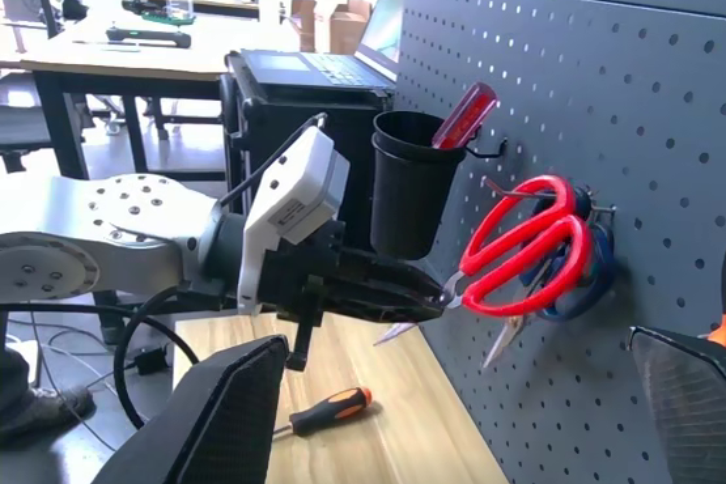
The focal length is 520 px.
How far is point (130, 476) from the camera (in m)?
0.062
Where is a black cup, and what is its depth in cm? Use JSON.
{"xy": [414, 173], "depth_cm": 41.5}
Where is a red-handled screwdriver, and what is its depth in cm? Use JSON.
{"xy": [349, 402], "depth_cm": 51.0}
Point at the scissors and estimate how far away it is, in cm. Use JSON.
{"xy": [556, 225], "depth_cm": 28.3}
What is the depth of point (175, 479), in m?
0.062
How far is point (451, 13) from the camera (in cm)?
49.7
